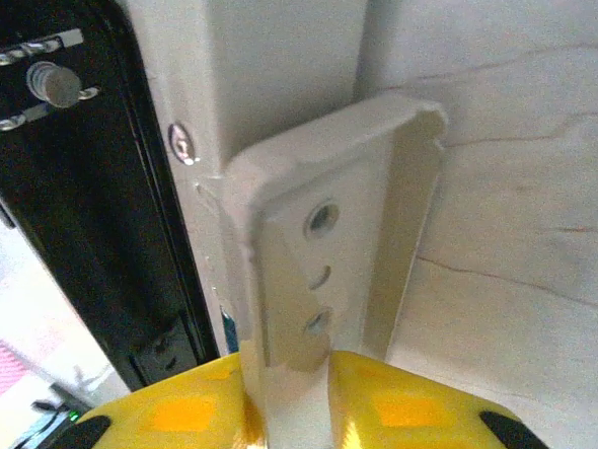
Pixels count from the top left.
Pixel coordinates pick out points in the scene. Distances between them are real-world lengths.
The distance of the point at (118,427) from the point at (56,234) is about 2 inches.
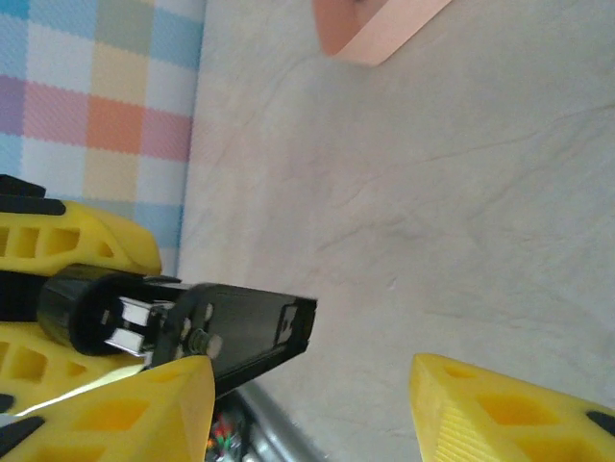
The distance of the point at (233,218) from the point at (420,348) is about 13 inches.
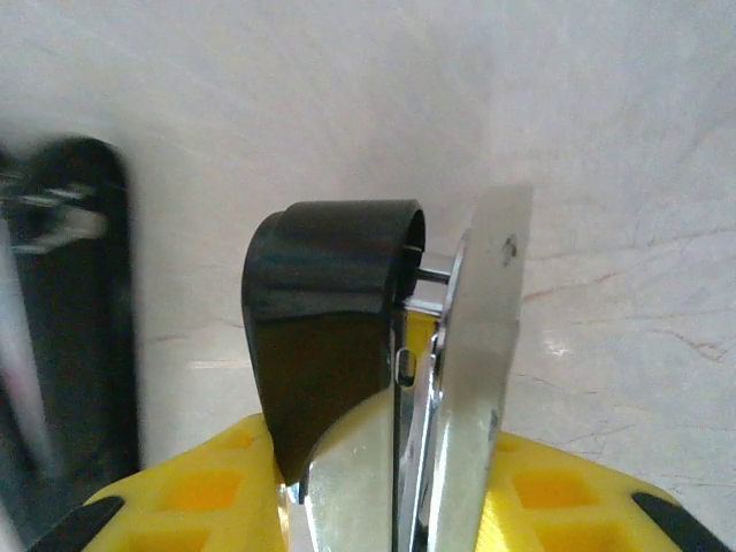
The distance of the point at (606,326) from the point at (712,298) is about 1 inch.
